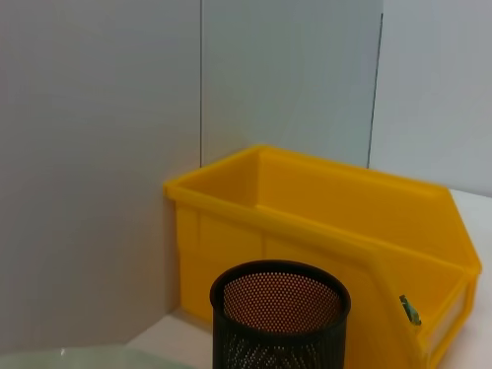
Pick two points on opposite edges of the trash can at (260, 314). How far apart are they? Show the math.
True span ~ 7.4 cm
Opposite edges: (213, 314), (347, 314)
Apparent span = 347 - 213 = 134 px
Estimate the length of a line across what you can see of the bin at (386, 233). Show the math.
True span ~ 23.6 cm
Opposite edges: (178, 225), (473, 296)
Apparent span = sqrt((473 - 178)**2 + (296 - 225)**2) = 303 px
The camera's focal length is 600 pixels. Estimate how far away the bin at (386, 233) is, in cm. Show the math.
Distance from the camera = focal length * true span / apparent span = 600 * 23.6 / 303 = 46.7 cm
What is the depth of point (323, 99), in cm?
70.1
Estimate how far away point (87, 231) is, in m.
0.414
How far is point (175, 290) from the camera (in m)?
0.516
